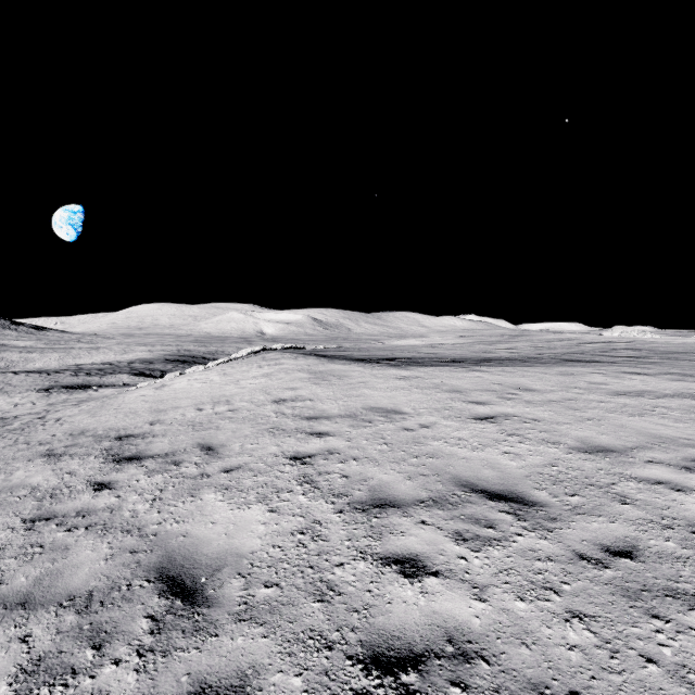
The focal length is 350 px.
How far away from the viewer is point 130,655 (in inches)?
116

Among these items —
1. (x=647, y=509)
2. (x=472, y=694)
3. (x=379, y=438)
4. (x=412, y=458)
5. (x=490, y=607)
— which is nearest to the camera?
(x=472, y=694)

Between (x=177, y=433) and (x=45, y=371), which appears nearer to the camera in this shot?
(x=177, y=433)

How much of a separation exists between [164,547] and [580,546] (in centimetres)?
497

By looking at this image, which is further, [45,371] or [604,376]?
[45,371]

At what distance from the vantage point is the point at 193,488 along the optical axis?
595 centimetres

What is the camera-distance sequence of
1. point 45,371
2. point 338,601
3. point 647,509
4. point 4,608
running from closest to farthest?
point 338,601 → point 4,608 → point 647,509 → point 45,371

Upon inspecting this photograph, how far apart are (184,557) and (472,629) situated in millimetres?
3299

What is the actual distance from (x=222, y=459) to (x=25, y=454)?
6.24 metres

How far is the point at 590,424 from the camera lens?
723cm

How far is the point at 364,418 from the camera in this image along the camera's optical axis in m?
8.44

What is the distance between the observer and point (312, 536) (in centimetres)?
435

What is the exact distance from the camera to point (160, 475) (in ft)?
21.7

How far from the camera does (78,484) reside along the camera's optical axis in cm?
661

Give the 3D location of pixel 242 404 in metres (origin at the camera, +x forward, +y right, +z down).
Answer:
(10.74, -3.24, 1.76)

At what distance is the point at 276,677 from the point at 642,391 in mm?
10725

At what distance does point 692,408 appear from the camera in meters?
7.88

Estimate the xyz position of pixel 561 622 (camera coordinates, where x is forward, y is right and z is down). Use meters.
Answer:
(2.96, 1.83, 2.35)

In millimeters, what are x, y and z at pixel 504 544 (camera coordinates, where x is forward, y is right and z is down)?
(3941, 1780, 2236)

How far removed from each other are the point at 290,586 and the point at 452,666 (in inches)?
66.2

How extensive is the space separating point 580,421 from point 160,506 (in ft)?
26.8

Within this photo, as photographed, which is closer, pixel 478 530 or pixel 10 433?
pixel 478 530

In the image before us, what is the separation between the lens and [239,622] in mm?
3195
